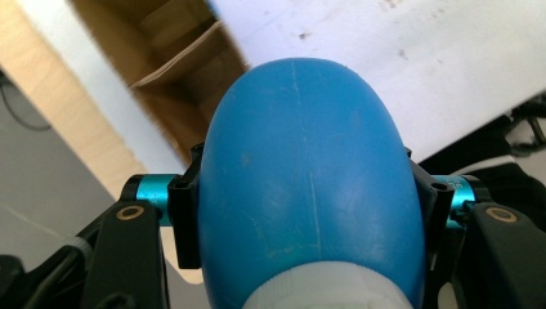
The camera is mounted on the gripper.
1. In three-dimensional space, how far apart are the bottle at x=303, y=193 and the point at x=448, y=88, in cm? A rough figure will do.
44 cm
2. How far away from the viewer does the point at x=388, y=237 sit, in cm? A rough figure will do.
7 cm
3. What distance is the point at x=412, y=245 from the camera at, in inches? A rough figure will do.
3 in
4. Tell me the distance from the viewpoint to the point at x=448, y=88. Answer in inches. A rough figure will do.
16 in
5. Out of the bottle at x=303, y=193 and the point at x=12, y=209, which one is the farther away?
the point at x=12, y=209
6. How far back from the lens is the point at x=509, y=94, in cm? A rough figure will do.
42 cm
